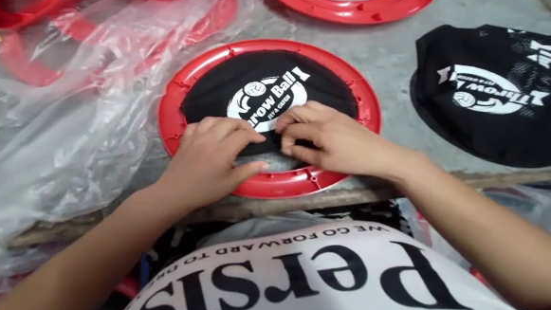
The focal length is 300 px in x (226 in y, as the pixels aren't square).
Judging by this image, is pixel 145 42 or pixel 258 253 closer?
pixel 258 253

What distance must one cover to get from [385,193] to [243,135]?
20.7 centimetres

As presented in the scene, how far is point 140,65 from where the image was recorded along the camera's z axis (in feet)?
1.194

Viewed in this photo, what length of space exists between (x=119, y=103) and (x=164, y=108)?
0.058m

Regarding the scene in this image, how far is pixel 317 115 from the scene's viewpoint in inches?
13.30

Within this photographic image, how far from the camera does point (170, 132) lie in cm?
38.5

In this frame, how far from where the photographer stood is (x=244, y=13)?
41.7cm

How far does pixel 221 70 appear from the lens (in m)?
0.392

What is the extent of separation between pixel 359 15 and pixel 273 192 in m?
0.376

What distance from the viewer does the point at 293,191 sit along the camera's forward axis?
0.395 metres

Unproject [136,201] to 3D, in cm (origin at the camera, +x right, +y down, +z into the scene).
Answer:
(-13.6, 5.6, 30.4)

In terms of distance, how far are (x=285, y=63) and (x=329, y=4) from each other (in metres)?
0.187

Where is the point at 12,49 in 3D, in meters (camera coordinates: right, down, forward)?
(-0.399, -0.203, 0.378)

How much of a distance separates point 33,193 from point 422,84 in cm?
53.4

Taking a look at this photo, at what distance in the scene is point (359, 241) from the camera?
25.7cm

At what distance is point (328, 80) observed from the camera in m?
0.406

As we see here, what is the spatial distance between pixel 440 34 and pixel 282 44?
248mm

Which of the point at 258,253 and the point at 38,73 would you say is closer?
the point at 258,253

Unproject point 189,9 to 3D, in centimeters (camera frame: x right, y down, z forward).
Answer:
(-12.2, -27.1, 36.2)

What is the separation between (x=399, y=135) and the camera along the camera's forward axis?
1.391ft
